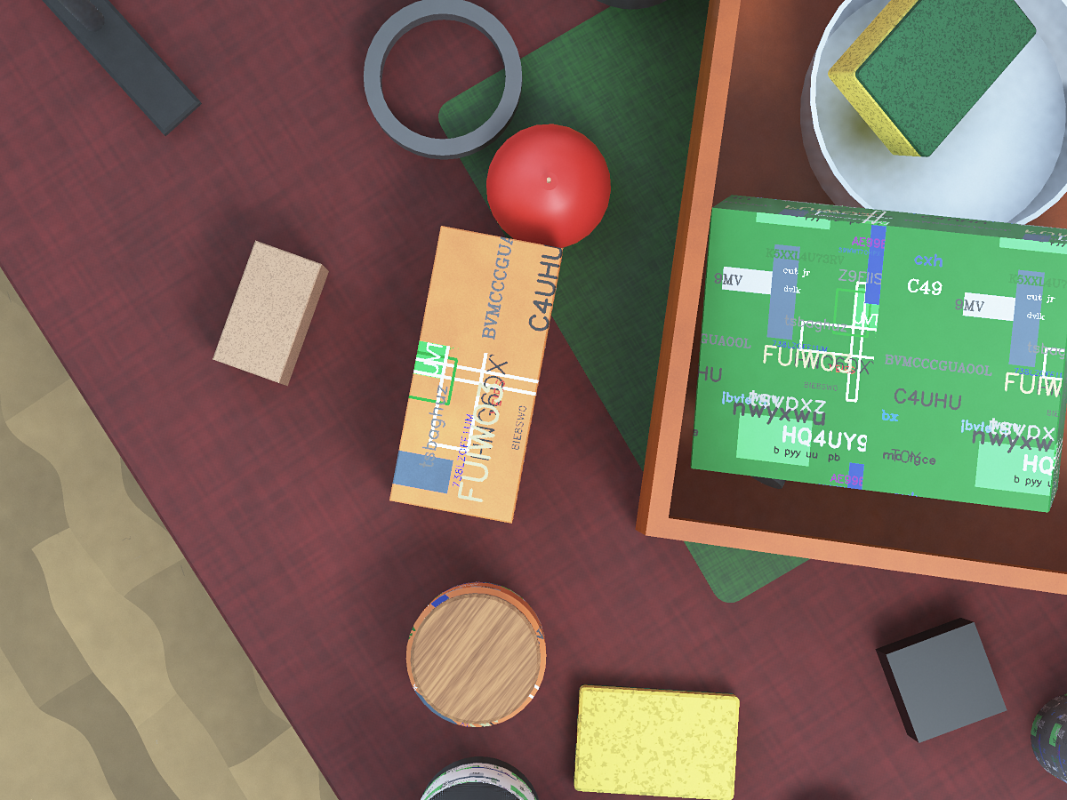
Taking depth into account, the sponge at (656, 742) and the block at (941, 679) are 0.6 feet apart.
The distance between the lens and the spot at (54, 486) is 8.1 feet.
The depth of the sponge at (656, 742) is 5.8 feet.
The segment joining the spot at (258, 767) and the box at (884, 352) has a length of 3.2 feet.
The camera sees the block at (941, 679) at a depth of 5.8 feet.
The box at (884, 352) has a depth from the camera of 5.4 feet.
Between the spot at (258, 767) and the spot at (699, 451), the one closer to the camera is the spot at (699, 451).
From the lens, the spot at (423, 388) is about 5.7 feet away.
